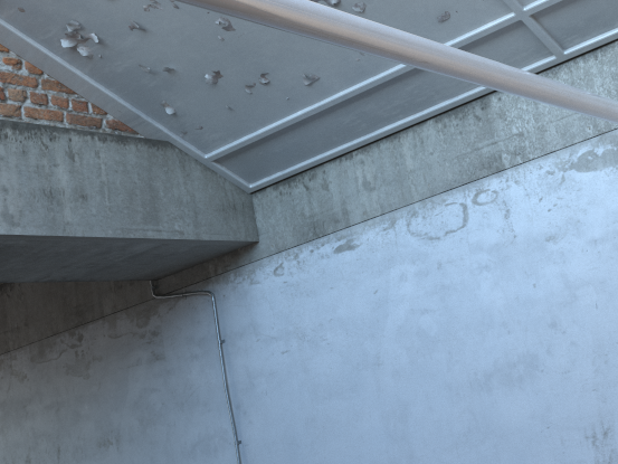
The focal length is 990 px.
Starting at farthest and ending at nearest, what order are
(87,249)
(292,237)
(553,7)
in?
(292,237) → (87,249) → (553,7)

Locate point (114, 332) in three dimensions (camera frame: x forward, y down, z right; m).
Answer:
(7.96, 0.77, -1.50)

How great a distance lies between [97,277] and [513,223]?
305cm

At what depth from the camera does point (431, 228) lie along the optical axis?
6.01 meters

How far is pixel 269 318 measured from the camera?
6877 mm

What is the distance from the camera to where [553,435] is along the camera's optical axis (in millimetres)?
5441

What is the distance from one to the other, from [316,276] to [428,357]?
3.32ft

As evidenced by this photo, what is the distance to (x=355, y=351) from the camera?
20.9ft

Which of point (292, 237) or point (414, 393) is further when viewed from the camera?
point (292, 237)

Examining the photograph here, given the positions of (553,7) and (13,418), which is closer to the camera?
(553,7)

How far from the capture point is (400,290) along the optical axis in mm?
6154

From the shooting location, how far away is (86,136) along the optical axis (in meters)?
6.09

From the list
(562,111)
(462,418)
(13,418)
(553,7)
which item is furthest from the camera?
(13,418)

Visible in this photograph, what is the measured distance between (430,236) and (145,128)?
198 centimetres

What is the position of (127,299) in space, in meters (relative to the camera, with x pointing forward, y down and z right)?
(7.86, 0.51, -1.38)

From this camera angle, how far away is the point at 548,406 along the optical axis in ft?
17.9

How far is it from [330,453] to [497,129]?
7.74ft

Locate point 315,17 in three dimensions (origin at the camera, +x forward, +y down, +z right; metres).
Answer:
(2.57, -0.56, 0.02)

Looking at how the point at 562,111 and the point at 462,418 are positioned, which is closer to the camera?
the point at 562,111

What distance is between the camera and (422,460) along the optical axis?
19.7 feet

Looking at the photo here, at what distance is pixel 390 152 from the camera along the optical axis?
624cm

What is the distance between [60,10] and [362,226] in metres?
2.23

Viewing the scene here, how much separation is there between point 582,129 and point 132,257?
307cm
